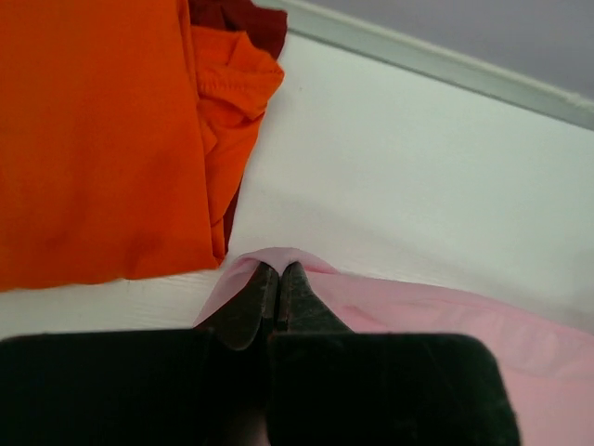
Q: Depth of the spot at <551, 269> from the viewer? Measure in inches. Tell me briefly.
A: From the viewpoint of this photo, the spot at <551, 269> is 13.9in away.
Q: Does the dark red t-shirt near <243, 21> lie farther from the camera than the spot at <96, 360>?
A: Yep.
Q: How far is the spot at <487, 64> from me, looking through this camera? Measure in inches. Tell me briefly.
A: The spot at <487, 64> appears at a camera distance of 14.4in.
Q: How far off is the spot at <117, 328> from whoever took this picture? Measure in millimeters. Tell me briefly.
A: The range from the camera to the spot at <117, 328> is 279mm.
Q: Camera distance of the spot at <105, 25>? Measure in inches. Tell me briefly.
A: In camera coordinates, the spot at <105, 25> has a depth of 9.2in.
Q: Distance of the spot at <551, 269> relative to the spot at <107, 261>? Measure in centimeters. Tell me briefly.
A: The distance of the spot at <107, 261> from the spot at <551, 269> is about 39.7cm.
